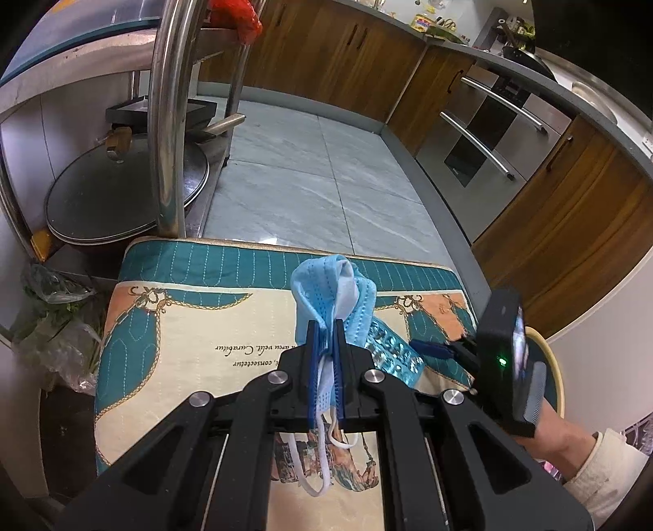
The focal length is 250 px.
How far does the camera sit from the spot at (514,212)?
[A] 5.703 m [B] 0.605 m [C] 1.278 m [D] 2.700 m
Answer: [B]
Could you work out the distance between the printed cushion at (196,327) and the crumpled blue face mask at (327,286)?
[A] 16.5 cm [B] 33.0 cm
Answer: [A]
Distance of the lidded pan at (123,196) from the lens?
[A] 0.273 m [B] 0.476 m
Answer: [A]
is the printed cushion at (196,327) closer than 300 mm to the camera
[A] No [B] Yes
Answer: [B]
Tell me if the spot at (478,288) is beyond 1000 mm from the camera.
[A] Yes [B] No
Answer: [B]
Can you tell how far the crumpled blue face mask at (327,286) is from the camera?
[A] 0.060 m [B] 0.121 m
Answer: [B]
